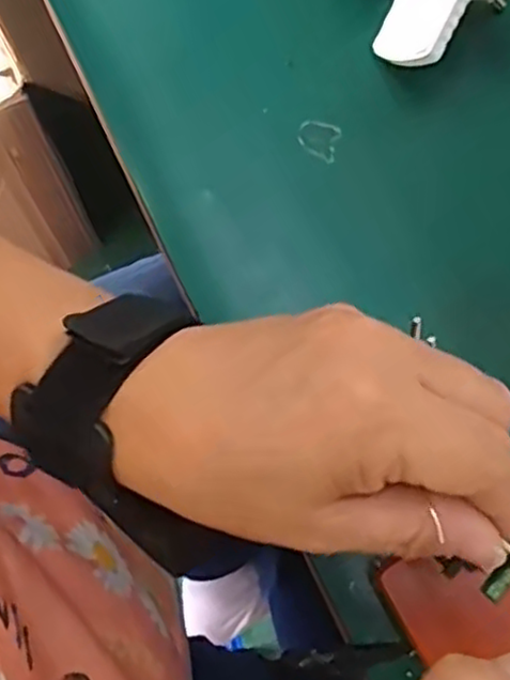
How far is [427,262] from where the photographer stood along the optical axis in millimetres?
308

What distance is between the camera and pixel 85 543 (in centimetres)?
30.2

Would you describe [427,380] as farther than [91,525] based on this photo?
No

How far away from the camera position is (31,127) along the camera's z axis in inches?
27.31

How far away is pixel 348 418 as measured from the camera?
17.0cm

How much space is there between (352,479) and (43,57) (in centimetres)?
61.0

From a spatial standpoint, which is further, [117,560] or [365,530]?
[117,560]

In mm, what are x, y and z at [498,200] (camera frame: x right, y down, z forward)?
(104, -59, 313)

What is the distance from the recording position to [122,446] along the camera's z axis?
0.642ft

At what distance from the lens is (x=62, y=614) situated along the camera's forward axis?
0.824 ft

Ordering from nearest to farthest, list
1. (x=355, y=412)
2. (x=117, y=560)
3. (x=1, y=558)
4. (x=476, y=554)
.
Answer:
(x=355, y=412), (x=476, y=554), (x=1, y=558), (x=117, y=560)

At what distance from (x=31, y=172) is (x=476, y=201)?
0.53 metres

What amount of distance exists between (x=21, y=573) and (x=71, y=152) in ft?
2.27

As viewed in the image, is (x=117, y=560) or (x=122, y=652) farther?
(x=117, y=560)

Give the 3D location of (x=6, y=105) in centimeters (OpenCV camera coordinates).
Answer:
(-22.8, -21.5, 67.3)

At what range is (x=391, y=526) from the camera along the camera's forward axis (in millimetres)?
187

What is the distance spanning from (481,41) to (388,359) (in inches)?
8.27

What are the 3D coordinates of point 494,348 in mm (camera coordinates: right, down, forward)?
(96, 3, 294)

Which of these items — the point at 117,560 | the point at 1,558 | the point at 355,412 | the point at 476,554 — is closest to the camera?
the point at 355,412

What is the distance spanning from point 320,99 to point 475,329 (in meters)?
0.12

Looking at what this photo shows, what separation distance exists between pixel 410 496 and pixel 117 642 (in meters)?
0.15

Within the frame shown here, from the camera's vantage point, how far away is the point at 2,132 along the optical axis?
2.239 ft

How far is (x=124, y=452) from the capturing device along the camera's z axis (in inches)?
7.74
